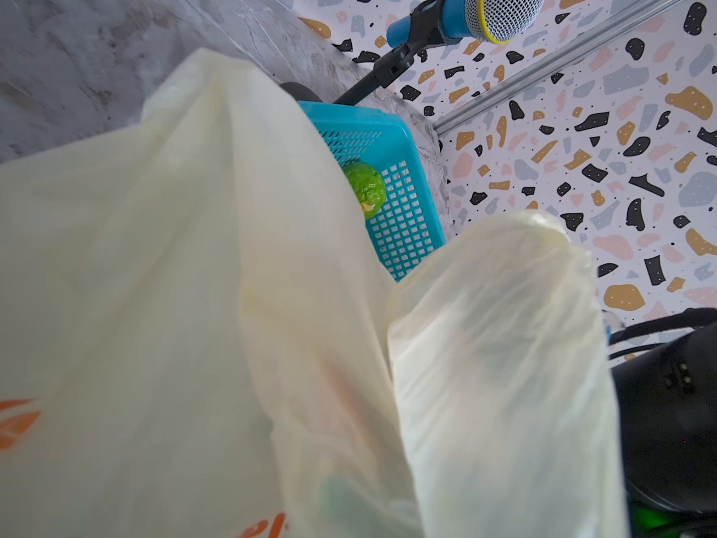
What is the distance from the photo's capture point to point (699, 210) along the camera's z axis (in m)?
0.543

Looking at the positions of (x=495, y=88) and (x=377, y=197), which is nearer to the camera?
(x=377, y=197)

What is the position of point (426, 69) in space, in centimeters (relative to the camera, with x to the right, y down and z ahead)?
(14.1, -37.9, 62.6)

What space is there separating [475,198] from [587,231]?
258mm

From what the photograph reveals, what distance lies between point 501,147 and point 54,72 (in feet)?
2.550

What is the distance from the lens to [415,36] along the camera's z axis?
0.965 ft

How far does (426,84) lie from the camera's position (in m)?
0.668

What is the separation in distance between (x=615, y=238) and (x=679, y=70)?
0.299 meters

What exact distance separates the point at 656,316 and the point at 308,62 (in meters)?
0.776

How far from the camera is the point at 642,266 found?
0.592 m

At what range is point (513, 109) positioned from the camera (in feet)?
2.360

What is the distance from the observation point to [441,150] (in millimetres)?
836

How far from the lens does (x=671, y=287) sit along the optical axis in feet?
1.854

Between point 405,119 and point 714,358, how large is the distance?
2.104 feet

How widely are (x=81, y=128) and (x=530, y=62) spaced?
789 millimetres

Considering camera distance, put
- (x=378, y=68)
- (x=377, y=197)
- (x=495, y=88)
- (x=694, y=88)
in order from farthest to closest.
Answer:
(x=495, y=88), (x=694, y=88), (x=377, y=197), (x=378, y=68)

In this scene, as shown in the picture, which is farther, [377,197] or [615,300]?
[615,300]

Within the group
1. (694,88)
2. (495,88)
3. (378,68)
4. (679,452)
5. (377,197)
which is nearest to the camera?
(679,452)

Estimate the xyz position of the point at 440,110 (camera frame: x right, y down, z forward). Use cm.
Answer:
(20.8, -37.0, 76.6)

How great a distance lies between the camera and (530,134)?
0.701m

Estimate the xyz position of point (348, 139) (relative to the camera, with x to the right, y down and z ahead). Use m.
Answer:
(-0.011, -0.133, 0.341)

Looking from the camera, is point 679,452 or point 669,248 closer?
point 679,452

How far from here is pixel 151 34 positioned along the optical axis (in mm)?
286
